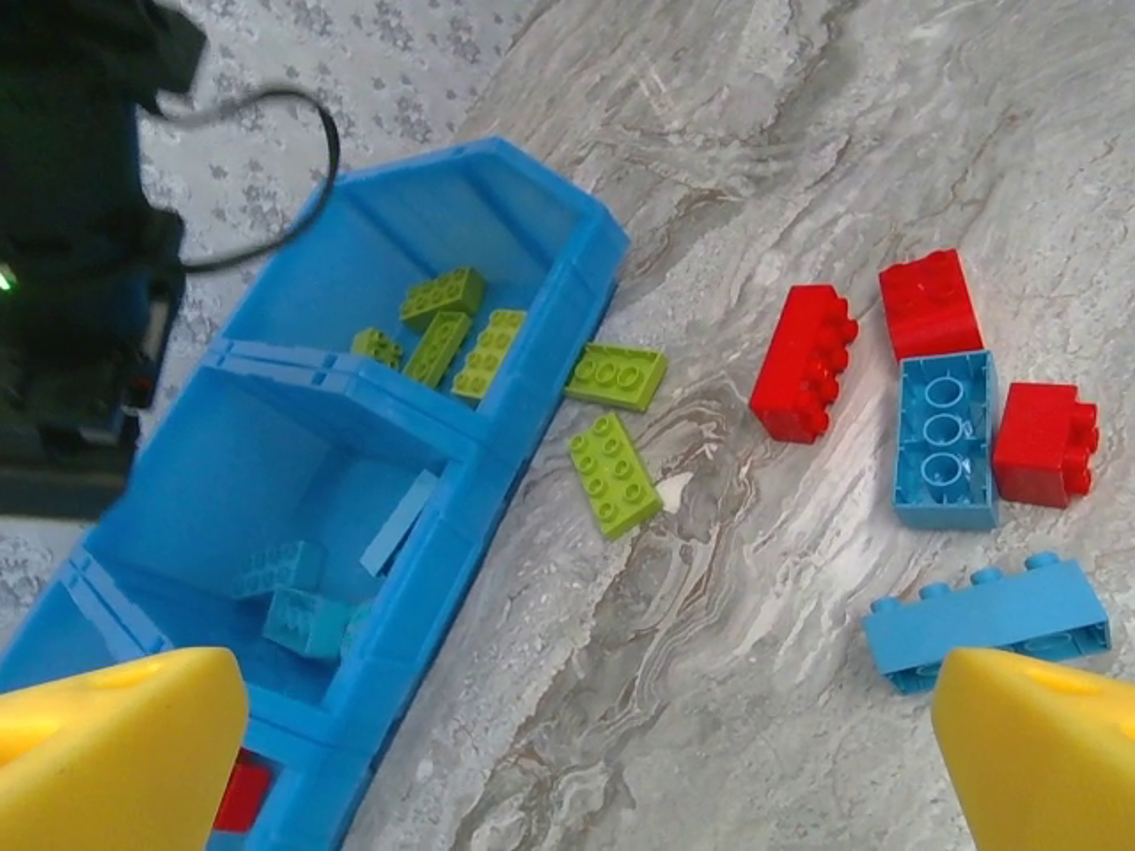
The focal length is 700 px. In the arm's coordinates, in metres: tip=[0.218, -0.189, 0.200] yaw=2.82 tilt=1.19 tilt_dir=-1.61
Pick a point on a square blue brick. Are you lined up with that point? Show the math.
Square blue brick: pixel (944, 440)
Spot straight below the gripper: (923, 839)
Gap right in the picture ≈ 0.047 m
Gap up in the picture ≈ 0.126 m
Picture right, in the arm's axes = (cos(yaw), sin(yaw)) = (cos(2.82), sin(2.82)) = (-0.949, 0.316)
Picture up, in the arm's axes = (-sin(yaw), cos(yaw)) = (-0.316, -0.949)
Move = gap right × picture right + gap up × picture up = 0.047 × (-0.949, 0.316) + 0.126 × (-0.316, -0.949) = (-0.084, -0.105) m
Target = tip + move = (0.218, -0.189) + (-0.084, -0.105) = (0.134, -0.294) m
Length of the move = √((-0.084)² + (-0.105)²) = 0.134 m
Lined up (within 0.02 m)? 0.134 ≥ 0.02, so no
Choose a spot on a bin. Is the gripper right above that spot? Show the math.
Bin: pixel (440, 536)
Spot straight below the gripper: (923, 839)
Gap right in the picture ≈ -0.172 m
Gap up in the picture ≈ 0.133 m
Picture right, in the arm's axes = (cos(yaw), sin(yaw)) = (cos(2.82), sin(2.82)) = (-0.949, 0.316)
Picture up, in the arm's axes = (-sin(yaw), cos(yaw)) = (-0.316, -0.949)
Move = gap right × picture right + gap up × picture up = -0.172 × (-0.949, 0.316) + 0.133 × (-0.316, -0.949) = (0.121, -0.181) m
Target = tip + move = (0.218, -0.189) + (0.121, -0.181) = (0.339, -0.370) m
Length of the move = √(0.121² + (-0.181)²) = 0.218 m
Lined up (within 0.02 m)? 0.218 ≥ 0.02, so no
